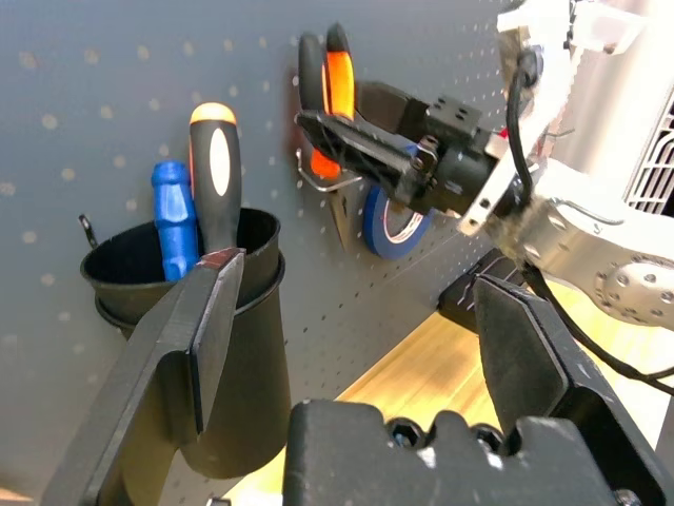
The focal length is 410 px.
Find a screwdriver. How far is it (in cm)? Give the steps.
Location: (214, 139)
Edges: (192, 178), (240, 178)
Apparent size = 240 − 192 = 48 px
Real size ≈ 2.4 cm
Depth = focal length × real size ÷ apparent size = 410 × 2.4 ÷ 48 = 20.5 cm
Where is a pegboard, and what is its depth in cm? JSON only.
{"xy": [103, 81], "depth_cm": 19.7}
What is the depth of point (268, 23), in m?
0.25
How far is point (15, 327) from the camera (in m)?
0.20
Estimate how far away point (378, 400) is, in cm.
48.2
